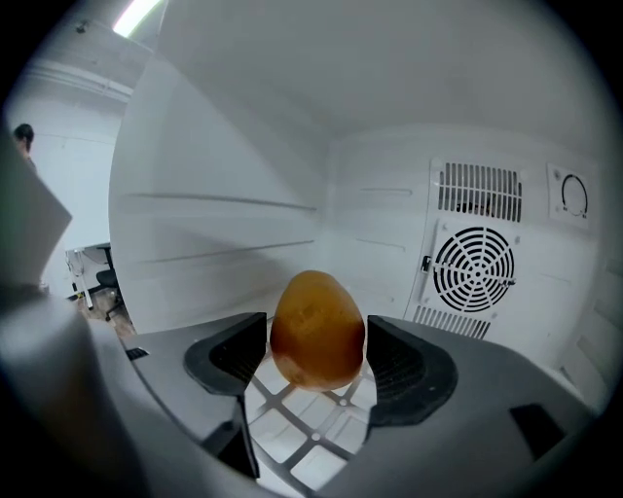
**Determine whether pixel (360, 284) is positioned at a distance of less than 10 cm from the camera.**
no

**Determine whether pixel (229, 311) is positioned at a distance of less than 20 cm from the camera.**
yes

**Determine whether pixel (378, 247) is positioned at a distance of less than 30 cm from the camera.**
yes

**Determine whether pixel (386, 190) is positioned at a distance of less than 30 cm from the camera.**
yes

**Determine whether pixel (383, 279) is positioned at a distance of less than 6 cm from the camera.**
no

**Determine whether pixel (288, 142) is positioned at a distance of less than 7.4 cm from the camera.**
no

